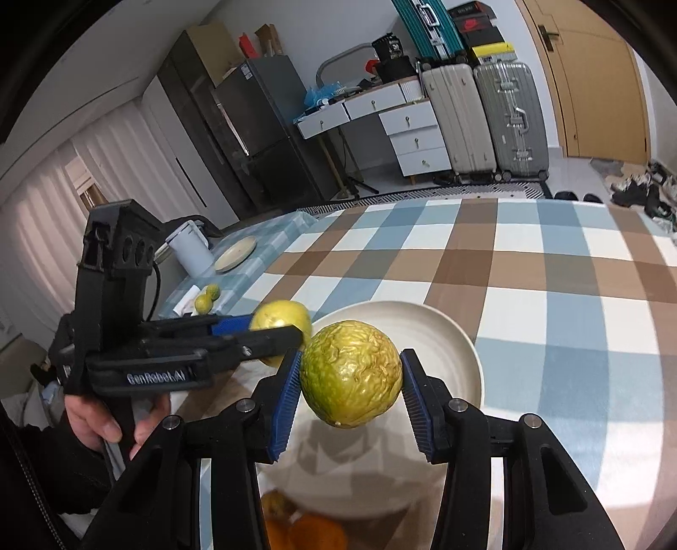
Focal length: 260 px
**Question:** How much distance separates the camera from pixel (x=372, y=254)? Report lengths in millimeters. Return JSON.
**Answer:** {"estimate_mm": 384}

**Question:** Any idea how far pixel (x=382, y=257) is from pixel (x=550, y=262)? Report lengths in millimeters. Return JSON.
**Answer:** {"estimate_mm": 228}

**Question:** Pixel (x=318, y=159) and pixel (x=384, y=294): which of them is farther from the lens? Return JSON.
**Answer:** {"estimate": "pixel (x=318, y=159)"}

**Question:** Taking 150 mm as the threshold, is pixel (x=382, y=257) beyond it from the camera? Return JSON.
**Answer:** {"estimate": true}

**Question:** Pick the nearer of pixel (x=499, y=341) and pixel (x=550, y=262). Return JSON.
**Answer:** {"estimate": "pixel (x=499, y=341)"}

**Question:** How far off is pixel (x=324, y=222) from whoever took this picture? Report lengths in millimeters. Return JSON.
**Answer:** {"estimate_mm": 557}

